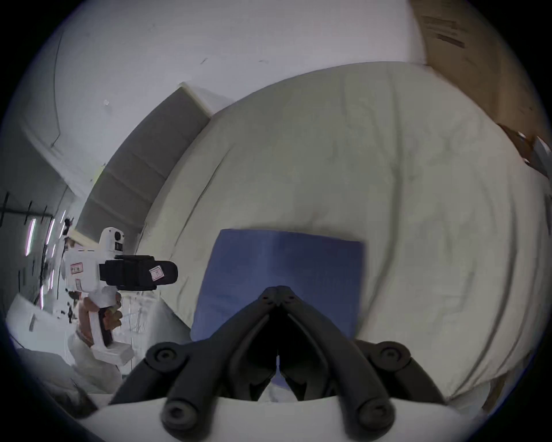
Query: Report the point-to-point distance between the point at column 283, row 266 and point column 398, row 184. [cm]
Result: 21.7cm
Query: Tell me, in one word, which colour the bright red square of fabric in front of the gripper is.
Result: Blue
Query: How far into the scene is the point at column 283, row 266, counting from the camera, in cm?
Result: 22.0cm
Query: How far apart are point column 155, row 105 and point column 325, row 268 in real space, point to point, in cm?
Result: 176.1cm
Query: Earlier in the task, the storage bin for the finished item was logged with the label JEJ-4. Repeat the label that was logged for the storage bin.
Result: The label is JEJ-4.
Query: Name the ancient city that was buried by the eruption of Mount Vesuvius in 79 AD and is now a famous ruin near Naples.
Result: The city was Pompeii.
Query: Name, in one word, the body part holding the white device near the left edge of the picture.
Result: Hand
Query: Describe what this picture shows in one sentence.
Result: A wide-angle view past a black gripper shows a flat piece of blue fabric on a bed with a pale greenish sheet, with another handheld gripper at the left.
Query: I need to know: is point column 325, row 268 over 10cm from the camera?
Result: Yes
